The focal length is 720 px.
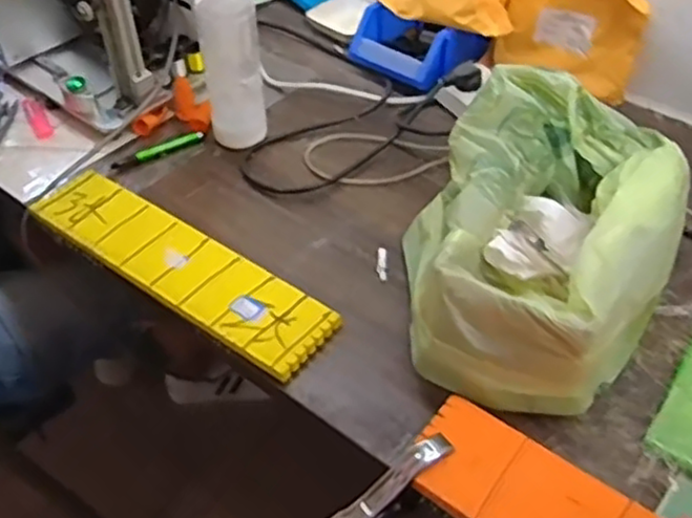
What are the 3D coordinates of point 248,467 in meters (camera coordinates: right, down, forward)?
(-0.164, 0.350, 1.222)

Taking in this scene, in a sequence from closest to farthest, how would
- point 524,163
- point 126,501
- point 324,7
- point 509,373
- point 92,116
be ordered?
1. point 509,373
2. point 524,163
3. point 92,116
4. point 324,7
5. point 126,501

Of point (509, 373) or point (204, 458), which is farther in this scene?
point (204, 458)

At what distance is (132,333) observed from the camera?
901 mm

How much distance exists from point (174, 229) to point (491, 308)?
1.137 ft

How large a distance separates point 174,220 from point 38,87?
31.0cm

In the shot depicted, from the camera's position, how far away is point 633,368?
0.605m

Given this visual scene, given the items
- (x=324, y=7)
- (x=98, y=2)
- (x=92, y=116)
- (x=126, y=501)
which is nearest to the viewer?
(x=98, y=2)

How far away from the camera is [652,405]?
57.7 cm

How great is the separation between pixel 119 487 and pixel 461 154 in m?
0.807

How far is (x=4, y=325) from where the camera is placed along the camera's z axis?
32.22 inches

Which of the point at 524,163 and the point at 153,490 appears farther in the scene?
the point at 153,490

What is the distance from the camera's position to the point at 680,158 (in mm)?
648

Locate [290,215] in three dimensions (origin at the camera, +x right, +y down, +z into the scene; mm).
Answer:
(-59, -47, 767)

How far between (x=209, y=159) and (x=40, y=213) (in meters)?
0.189

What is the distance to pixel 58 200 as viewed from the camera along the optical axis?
0.757 metres

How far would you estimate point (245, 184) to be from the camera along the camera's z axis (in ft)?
2.598

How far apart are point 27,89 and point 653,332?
777 mm

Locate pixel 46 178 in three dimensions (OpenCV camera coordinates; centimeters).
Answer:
(-33.8, -9.1, 81.8)

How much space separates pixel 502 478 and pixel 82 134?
63.0cm

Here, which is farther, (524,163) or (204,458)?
(204,458)

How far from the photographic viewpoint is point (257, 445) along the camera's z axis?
4.037 feet

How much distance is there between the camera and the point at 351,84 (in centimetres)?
91.6
